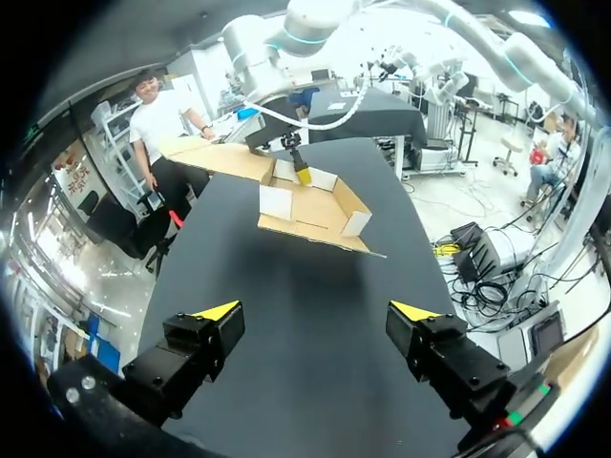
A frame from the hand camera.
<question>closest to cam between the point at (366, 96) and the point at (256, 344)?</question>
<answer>point at (256, 344)</answer>
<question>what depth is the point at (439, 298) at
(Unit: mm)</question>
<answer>287</answer>
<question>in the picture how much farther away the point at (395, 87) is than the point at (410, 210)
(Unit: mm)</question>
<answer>2577</answer>
